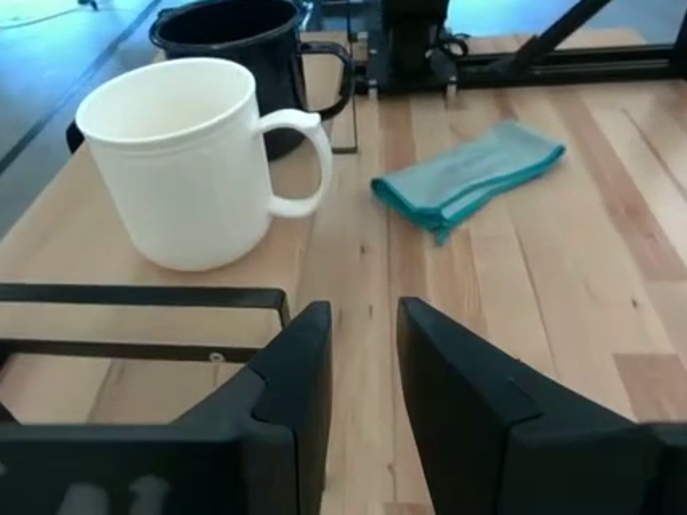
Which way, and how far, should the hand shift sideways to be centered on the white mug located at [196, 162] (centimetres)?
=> From here, 6.4 centimeters left.
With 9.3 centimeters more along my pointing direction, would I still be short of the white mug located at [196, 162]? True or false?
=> True
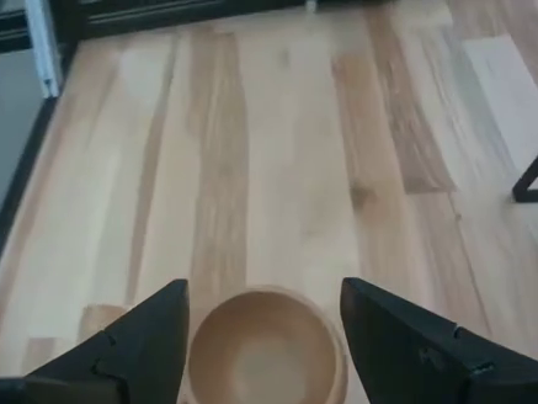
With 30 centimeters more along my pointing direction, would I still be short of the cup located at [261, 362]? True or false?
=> False
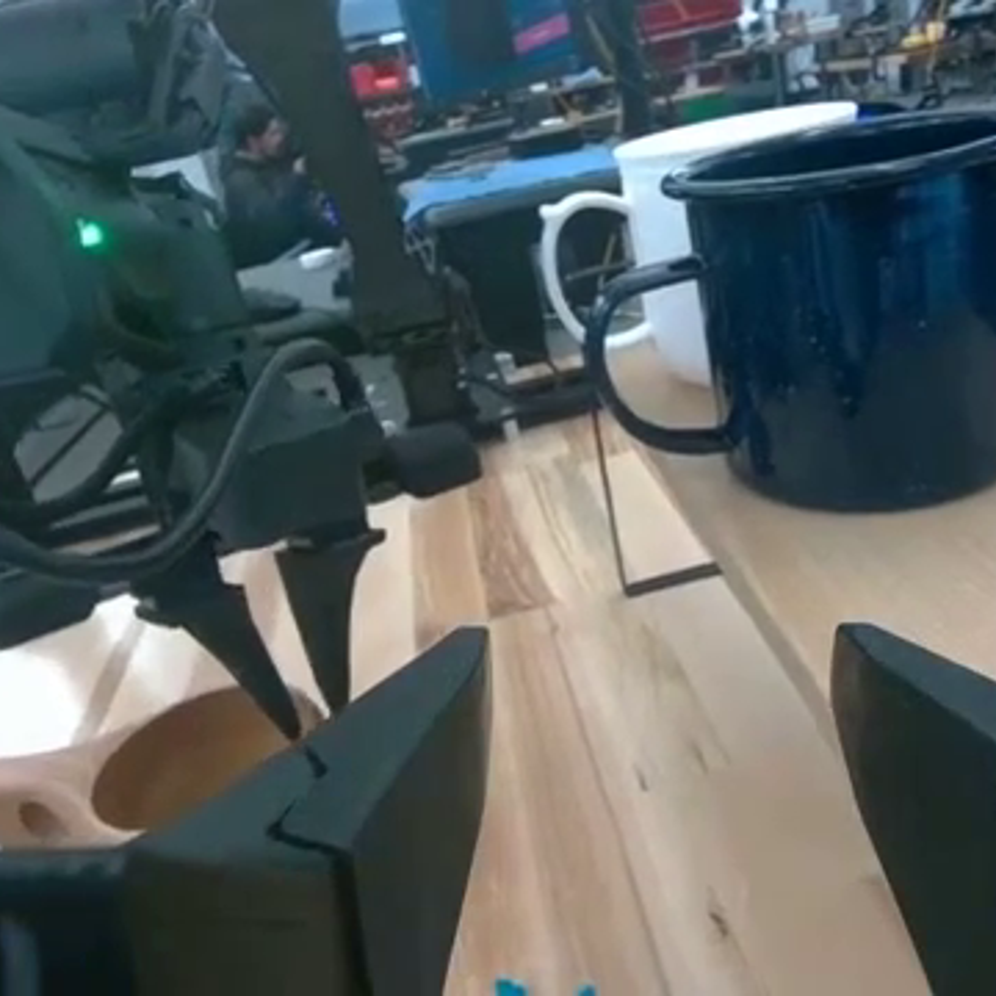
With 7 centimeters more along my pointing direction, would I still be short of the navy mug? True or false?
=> True
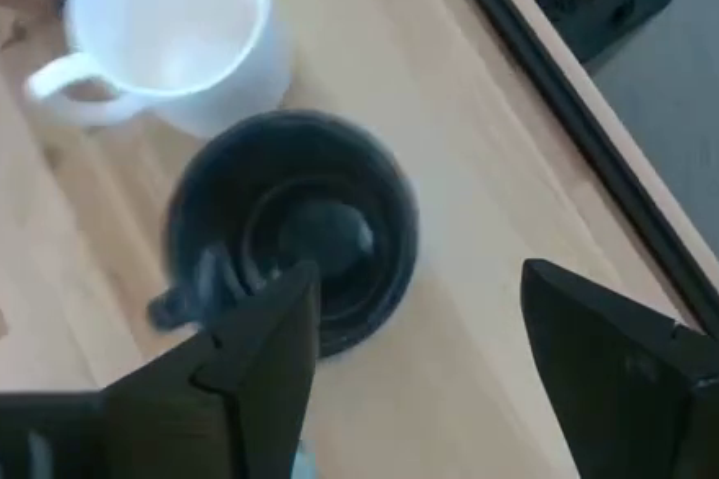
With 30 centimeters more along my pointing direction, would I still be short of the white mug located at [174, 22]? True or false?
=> False
